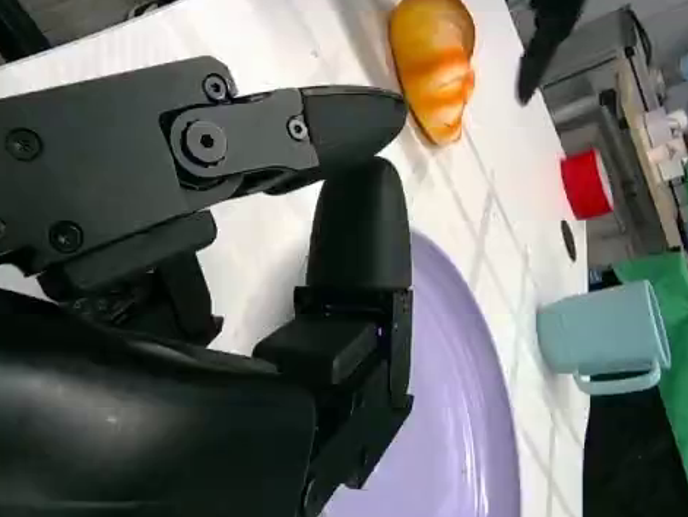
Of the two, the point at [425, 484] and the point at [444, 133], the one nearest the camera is the point at [425, 484].
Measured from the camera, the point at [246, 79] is 24.5 centimetres away.
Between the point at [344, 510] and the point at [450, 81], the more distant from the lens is the point at [450, 81].
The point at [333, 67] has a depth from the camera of 30.7 centimetres.
